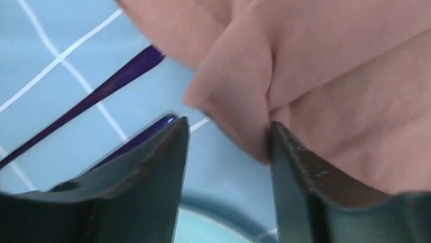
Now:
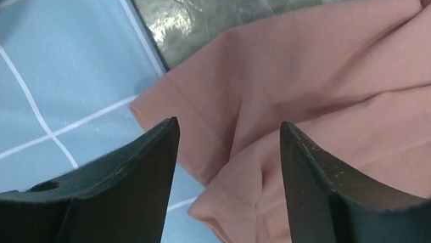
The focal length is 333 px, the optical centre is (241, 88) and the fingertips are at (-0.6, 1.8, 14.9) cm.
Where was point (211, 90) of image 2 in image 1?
out of view
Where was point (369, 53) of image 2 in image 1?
out of view
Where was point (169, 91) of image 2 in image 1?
out of view
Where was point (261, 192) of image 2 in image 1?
[272, 76]
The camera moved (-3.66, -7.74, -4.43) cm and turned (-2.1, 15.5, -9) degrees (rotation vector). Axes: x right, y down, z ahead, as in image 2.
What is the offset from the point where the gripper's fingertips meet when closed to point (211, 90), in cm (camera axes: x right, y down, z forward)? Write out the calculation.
In image 1: out of view, so can't triangulate
Depth ~ 20.6 cm
Right of the camera = (x - centre x) * depth / focal length = (211 - 241) * 20.6 / 333 = -1.9 cm
Down from the camera = (y - centre y) * depth / focal length = (90 - 88) * 20.6 / 333 = 0.1 cm
Offset = (right, down, depth) - fingertips = (-1.9, 0.1, 20.6) - (-0.6, 1.8, 14.9) = (-1.3, -1.7, 5.7) cm
Would the fingertips close on that exact spot? no
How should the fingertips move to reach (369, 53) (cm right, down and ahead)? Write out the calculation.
In image 1: out of view, so can't triangulate
Depth ~ 21.2 cm
Right of the camera = (x - centre x) * depth / focal length = (369 - 241) * 21.2 / 333 = 8.1 cm
Down from the camera = (y - centre y) * depth / focal length = (53 - 88) * 21.2 / 333 = -2.2 cm
Offset = (right, down, depth) - fingertips = (8.1, -2.2, 21.2) - (-0.6, 1.8, 14.9) = (8.7, -4.0, 6.3) cm
Would the fingertips close on that exact spot? no
